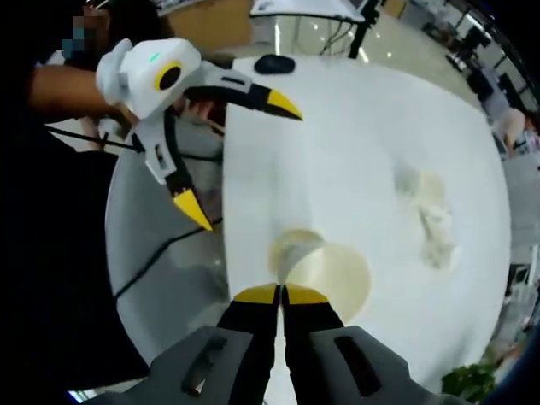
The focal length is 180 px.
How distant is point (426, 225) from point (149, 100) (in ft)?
1.565

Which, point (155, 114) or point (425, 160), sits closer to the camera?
point (155, 114)

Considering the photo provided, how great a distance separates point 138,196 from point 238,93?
0.182 metres

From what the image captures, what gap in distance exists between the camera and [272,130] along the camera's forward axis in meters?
0.325

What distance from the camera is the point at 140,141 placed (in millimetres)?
136

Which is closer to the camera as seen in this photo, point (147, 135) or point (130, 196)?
point (147, 135)

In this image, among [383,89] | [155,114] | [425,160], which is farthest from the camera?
[383,89]

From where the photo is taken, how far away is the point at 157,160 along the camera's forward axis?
0.478ft

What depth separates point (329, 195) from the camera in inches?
11.75

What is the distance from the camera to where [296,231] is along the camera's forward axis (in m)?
0.291

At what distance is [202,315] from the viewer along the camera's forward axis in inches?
9.99

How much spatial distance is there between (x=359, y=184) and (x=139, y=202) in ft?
1.157

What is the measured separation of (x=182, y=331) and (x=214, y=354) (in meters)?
0.257

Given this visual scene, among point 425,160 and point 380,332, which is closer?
point 380,332

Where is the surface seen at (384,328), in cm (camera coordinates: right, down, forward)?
(23.0, 25.7, 24.5)

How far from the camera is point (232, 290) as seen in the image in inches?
10.97

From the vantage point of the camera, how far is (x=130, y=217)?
7.27 inches

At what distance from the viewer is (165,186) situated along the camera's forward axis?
237 millimetres

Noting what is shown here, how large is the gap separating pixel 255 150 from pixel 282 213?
123mm

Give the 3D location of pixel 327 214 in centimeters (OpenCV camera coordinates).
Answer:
(9.6, 1.9, 29.3)

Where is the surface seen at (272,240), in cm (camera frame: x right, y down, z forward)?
(0.3, 6.2, 29.1)

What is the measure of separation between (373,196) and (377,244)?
0.288ft

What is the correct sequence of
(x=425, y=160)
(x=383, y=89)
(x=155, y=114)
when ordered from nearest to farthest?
(x=155, y=114) < (x=425, y=160) < (x=383, y=89)
